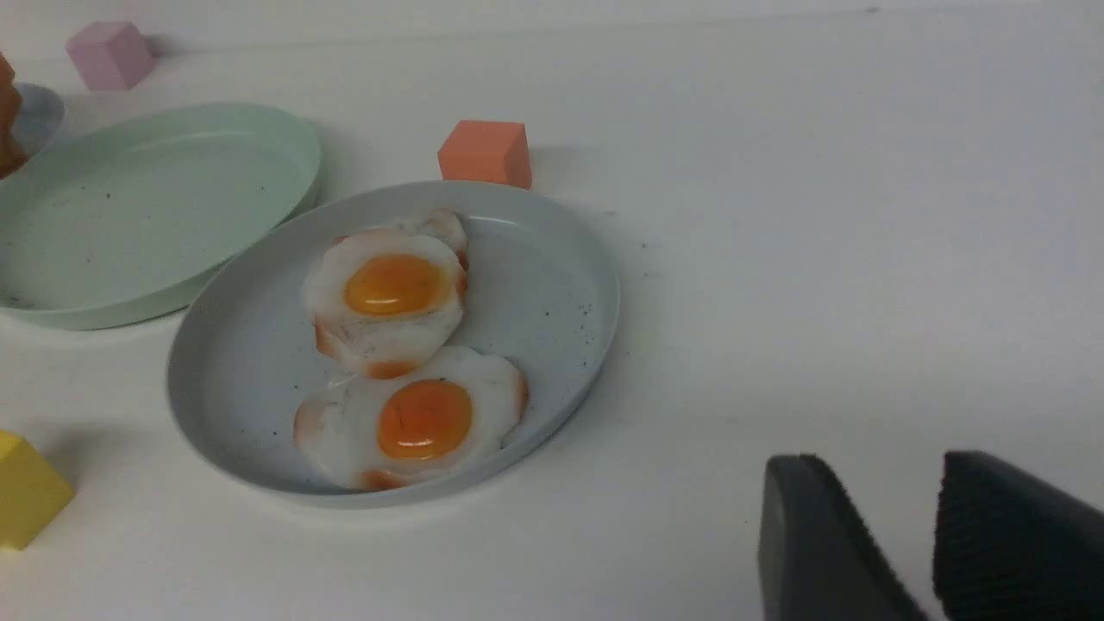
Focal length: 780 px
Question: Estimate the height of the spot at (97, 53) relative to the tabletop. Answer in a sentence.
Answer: The spot at (97, 53) is 27 mm above the tabletop.

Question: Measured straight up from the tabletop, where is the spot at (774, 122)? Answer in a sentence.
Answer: The spot at (774, 122) is 0 mm above the tabletop.

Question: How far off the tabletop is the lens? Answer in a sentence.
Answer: The camera is 235 mm above the tabletop.

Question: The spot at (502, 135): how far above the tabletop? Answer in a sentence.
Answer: Relative to the tabletop, the height of the spot at (502, 135) is 36 mm.

